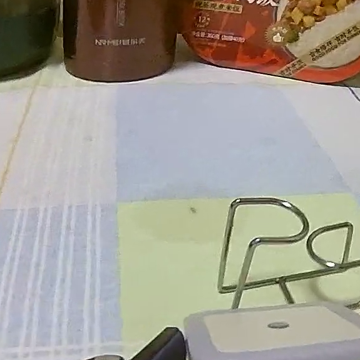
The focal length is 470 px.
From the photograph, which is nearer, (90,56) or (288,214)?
(288,214)

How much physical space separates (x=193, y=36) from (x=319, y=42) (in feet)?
0.407

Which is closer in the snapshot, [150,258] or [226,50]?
[150,258]

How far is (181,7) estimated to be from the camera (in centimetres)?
44.0

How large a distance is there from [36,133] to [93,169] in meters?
0.071

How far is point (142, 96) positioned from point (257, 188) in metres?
0.155

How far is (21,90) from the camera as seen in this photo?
15.96 inches

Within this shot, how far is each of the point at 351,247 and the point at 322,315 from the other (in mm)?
108

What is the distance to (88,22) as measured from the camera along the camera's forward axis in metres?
0.399

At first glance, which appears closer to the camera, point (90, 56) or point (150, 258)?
point (150, 258)

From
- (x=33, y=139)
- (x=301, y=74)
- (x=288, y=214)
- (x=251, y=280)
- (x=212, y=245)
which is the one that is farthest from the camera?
(x=301, y=74)

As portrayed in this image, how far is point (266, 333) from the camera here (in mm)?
134

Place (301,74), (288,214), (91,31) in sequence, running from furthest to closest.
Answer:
(301,74) → (91,31) → (288,214)

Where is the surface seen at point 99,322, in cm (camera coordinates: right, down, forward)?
(-3.8, 6.2, 20.0)

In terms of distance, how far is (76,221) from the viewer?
258mm

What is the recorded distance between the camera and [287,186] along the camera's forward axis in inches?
11.43

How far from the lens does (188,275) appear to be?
0.225 metres

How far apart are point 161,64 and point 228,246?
9.53 inches

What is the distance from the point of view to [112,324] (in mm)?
199

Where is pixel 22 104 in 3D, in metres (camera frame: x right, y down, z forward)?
(-0.136, -0.065, 0.381)

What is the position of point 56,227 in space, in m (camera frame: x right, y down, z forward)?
(-0.069, 0.025, 0.253)

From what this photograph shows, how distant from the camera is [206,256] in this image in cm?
23.7
